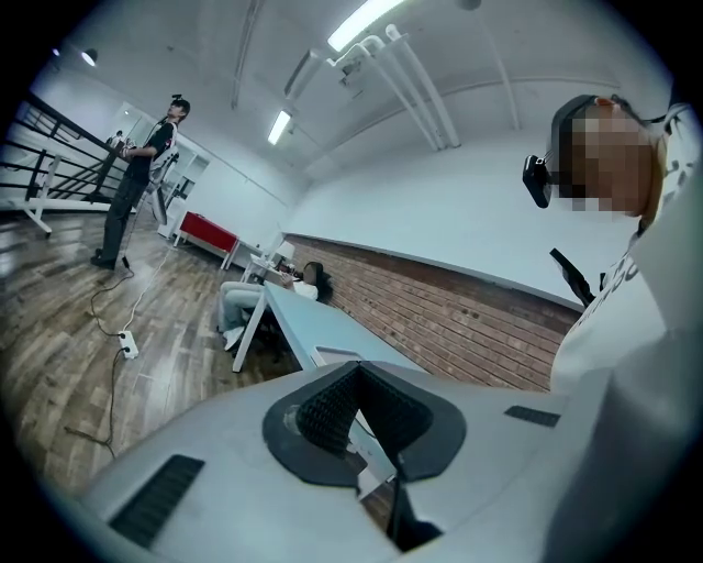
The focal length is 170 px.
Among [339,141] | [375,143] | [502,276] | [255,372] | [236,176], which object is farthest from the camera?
[236,176]

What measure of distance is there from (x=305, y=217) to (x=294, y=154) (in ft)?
5.778

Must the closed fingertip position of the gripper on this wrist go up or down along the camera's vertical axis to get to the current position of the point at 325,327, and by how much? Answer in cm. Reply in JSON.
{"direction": "down", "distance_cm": 18.4}

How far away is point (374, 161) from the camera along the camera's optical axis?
224.1cm

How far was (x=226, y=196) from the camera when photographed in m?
2.985

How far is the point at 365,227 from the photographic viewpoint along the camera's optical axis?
5.535 ft

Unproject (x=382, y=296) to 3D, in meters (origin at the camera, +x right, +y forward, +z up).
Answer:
(0.241, 1.384, -0.122)

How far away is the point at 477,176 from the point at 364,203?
1232 mm

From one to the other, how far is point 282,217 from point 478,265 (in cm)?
424.5

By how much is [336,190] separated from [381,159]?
2.965ft

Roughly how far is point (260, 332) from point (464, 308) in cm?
180.5

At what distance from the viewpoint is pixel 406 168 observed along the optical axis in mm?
1637

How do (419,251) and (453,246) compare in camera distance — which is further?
(419,251)

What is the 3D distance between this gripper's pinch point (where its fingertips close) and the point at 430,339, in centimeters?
105.9

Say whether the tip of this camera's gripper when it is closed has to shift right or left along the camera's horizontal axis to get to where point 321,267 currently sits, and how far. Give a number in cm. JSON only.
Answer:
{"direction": "left", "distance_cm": 36.1}

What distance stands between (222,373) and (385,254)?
5.455 feet

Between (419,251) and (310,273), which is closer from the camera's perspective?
(419,251)

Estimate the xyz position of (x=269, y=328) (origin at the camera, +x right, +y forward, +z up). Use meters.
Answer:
(-0.886, 1.601, -0.486)

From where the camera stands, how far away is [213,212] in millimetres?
2892

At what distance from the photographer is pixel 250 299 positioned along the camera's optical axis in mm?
1216

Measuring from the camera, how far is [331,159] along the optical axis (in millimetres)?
2905

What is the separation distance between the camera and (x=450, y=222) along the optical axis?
106.5cm

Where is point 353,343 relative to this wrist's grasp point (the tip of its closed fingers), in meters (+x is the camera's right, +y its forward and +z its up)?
(-0.013, 0.704, -0.260)

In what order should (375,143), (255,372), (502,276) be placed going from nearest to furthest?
1. (502,276)
2. (255,372)
3. (375,143)

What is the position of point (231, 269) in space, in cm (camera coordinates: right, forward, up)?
(-269.9, 316.2, 26.4)

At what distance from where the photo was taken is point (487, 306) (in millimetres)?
842

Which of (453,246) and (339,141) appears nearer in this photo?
(453,246)
